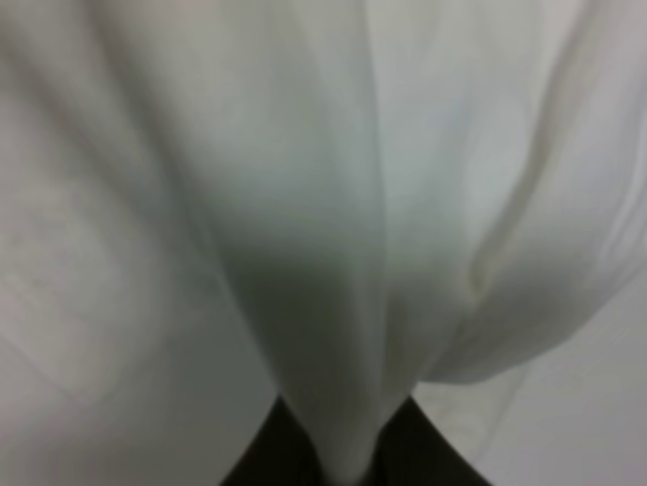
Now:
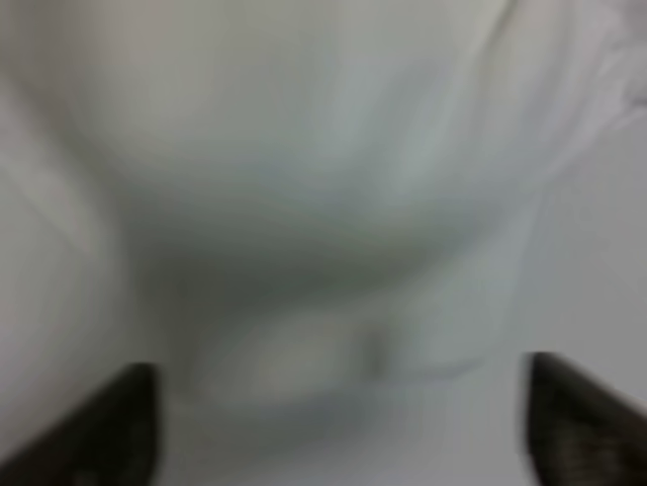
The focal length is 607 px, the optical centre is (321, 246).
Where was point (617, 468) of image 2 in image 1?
on the gripper
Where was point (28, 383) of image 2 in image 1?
out of view
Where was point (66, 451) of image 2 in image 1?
on the gripper
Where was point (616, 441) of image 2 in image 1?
on the gripper
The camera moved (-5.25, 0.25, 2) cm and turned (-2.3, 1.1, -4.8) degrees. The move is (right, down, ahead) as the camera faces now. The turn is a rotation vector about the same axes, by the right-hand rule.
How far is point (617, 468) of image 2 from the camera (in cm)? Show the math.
Same point in image 1: it moves with the camera, so can't triangulate
Depth by eye ≈ 10.4 cm
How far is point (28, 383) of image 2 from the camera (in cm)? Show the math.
Same point in image 1: out of view, so can't triangulate
Depth by eye ≈ 19.3 cm
